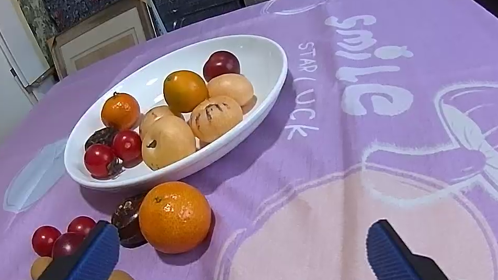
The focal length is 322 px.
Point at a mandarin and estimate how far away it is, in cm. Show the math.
Position in the image: (175, 217)
Opposite edges: (153, 187), (196, 247)
Apparent span = √((196 - 153)² + (247 - 187)²) = 74 px
Actual span ≈ 4.7 cm
Depth = focal length × actual span / apparent span = 322 × 4.7 / 74 = 20.5 cm
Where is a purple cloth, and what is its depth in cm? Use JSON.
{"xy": [404, 159], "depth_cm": 20.0}
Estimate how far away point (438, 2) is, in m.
0.38
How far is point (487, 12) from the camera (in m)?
0.31
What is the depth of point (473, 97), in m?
0.22
